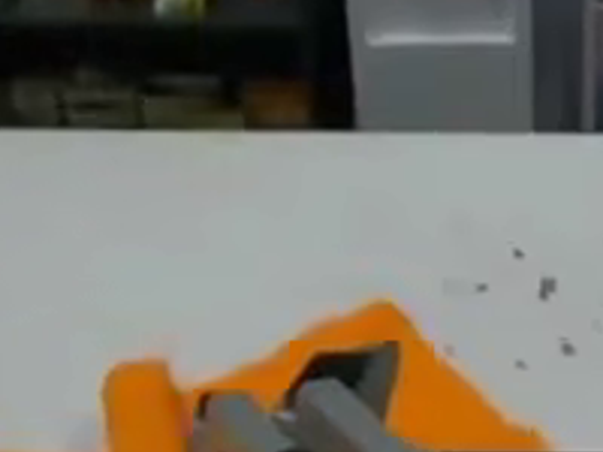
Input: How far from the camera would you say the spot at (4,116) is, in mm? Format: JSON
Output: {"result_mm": 2089}
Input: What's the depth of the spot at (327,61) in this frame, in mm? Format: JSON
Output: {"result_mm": 1855}
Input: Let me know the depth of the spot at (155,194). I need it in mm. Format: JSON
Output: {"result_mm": 557}
